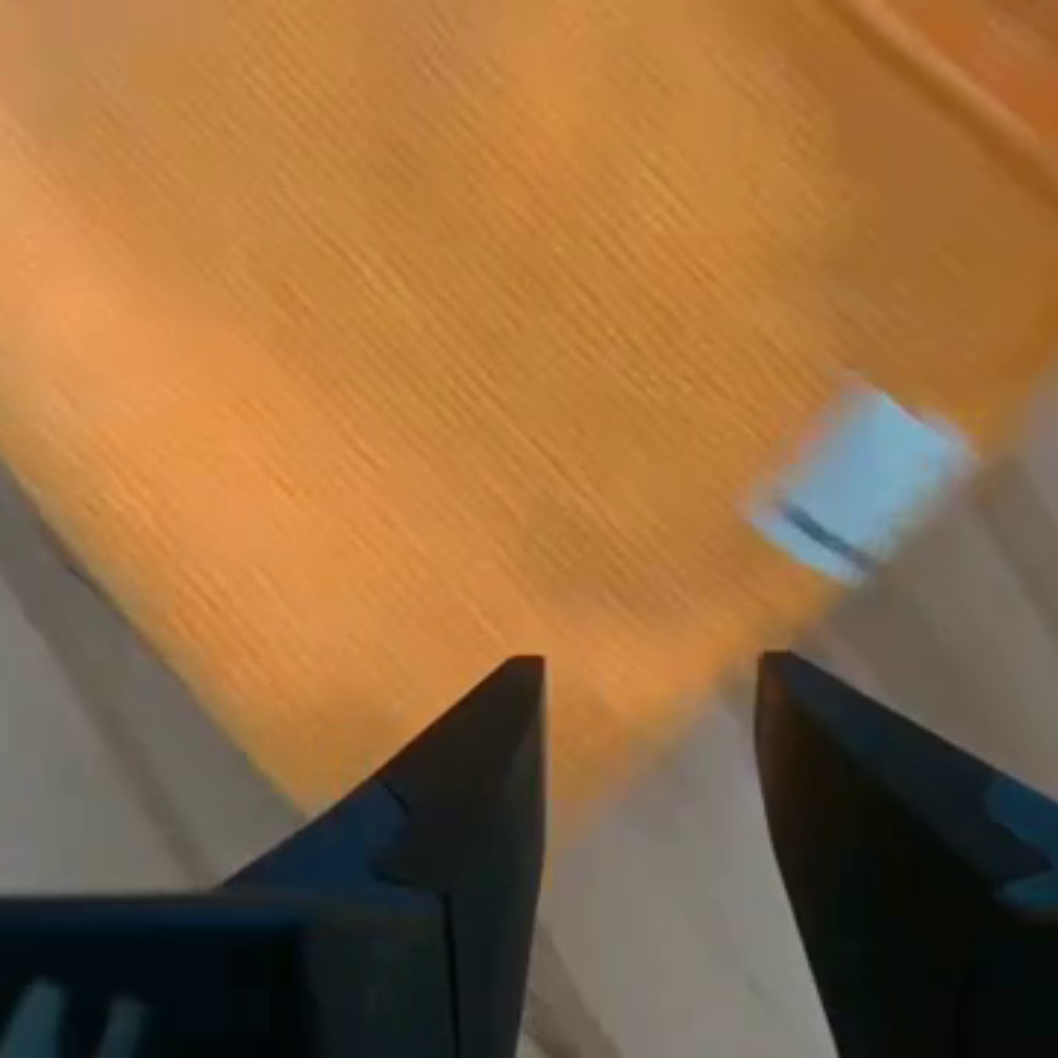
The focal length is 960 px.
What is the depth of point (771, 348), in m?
0.14
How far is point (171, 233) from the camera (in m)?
0.15
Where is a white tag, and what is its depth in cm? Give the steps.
Pixel: (862, 486)
Opposite edges: (800, 560), (919, 418)
Apparent span = sqrt((919 - 800)^2 + (560 - 418)^2) = 185 px
True span: about 2.7 cm
Depth = focal length * true span / apparent span = 960 * 2.7 / 185 = 14.0 cm
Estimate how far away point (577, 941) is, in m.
0.15
